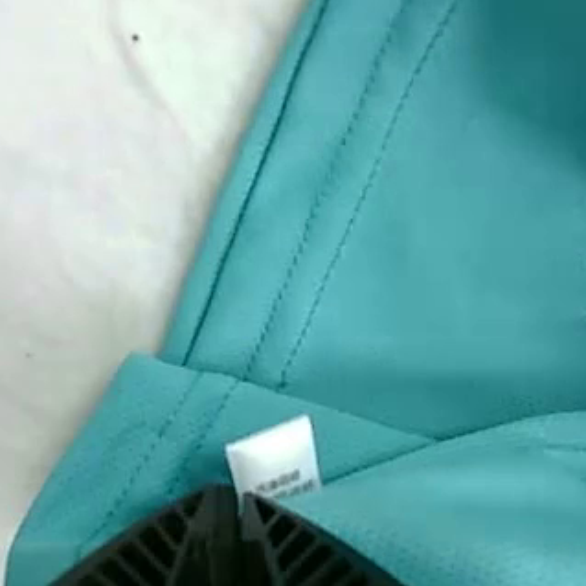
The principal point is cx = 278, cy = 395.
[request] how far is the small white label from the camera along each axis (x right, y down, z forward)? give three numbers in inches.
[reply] [0.0, 0.5, 6.2]
